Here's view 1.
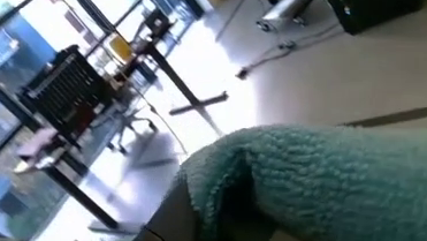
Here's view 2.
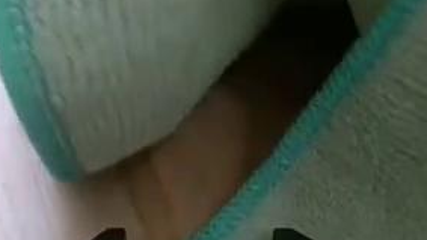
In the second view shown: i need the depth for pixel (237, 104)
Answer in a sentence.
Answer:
Looking through the camera, pixel (237, 104) is about 0.14 m away.
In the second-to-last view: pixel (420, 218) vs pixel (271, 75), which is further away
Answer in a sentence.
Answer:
Between pixel (420, 218) and pixel (271, 75), the one lying at greater depth is pixel (271, 75).
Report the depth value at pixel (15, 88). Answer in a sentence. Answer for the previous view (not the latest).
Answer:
Pixel (15, 88) is at a depth of 3.37 m.
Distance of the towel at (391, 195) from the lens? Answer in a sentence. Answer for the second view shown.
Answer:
The distance between the lens and the towel at (391, 195) is 0.10 m.
